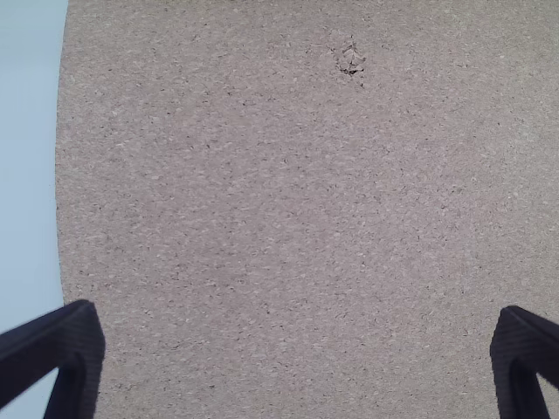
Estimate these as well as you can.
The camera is 18.2 centimeters above the table.
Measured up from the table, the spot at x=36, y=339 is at 11.1 centimeters.
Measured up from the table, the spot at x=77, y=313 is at 9.4 centimeters.
